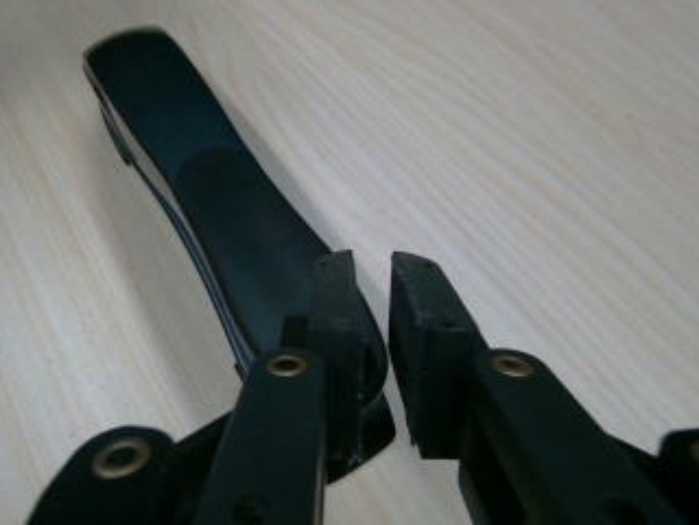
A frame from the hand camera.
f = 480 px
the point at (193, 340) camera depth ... 21.6 cm
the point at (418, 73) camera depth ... 29.2 cm
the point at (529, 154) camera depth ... 26.9 cm
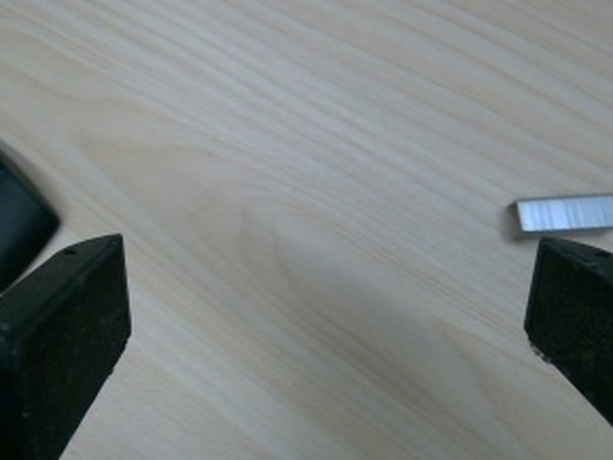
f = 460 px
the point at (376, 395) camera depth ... 16.1 cm
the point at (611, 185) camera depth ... 17.6 cm
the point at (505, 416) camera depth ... 15.8 cm
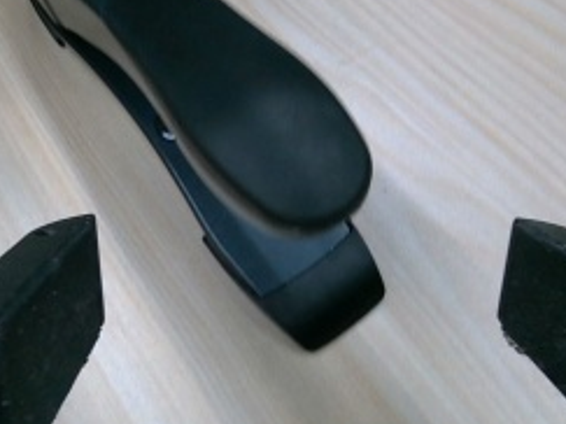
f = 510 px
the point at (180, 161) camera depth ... 20.6 cm
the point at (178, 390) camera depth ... 19.0 cm
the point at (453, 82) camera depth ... 22.9 cm
